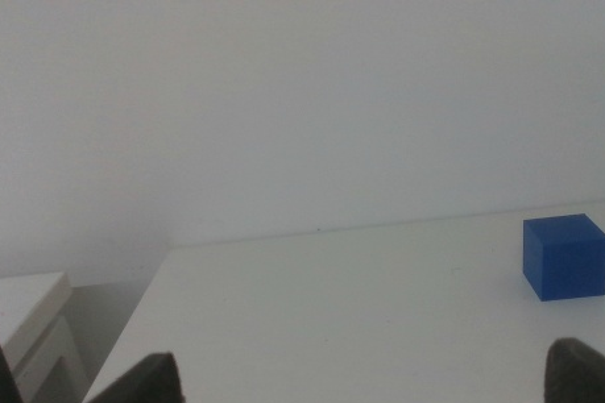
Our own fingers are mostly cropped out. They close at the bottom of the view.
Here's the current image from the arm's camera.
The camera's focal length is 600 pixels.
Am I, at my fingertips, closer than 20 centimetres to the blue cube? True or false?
False.
